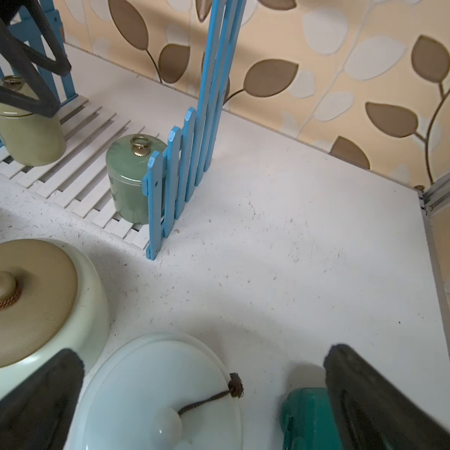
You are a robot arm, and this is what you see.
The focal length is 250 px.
What's the distance from the claw tips to the sage-green canister near <130, 152>? Give it in cm.
25.5 cm

